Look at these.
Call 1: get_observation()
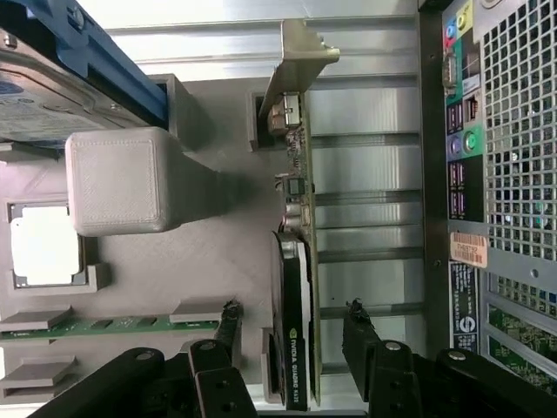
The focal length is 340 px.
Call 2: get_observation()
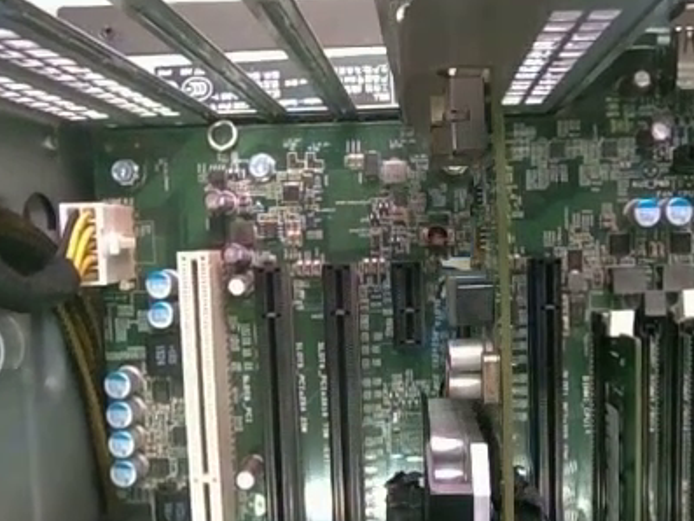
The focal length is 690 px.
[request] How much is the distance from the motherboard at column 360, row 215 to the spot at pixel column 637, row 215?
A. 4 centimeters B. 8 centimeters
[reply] B.
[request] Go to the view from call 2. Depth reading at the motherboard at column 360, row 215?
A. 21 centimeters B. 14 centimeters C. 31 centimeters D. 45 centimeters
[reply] A.
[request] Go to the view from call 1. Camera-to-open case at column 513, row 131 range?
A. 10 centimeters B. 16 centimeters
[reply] B.
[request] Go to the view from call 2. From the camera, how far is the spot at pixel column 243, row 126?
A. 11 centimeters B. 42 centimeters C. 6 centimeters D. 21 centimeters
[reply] D.
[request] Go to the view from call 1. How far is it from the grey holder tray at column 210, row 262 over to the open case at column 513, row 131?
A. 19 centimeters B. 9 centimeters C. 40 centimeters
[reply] A.
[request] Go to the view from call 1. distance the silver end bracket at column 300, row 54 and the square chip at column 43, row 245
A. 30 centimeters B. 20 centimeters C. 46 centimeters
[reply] B.
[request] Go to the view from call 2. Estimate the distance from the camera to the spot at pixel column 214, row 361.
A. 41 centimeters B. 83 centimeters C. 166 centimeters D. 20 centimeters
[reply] D.
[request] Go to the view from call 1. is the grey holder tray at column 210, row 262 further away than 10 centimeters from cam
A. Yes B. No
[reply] A.
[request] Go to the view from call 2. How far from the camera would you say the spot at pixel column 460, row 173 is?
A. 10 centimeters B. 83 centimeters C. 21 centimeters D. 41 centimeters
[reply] C.
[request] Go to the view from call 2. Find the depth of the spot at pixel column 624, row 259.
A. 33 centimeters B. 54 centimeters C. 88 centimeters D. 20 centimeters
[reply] D.
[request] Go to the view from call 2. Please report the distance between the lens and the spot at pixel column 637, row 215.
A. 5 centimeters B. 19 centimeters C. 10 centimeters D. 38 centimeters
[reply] B.
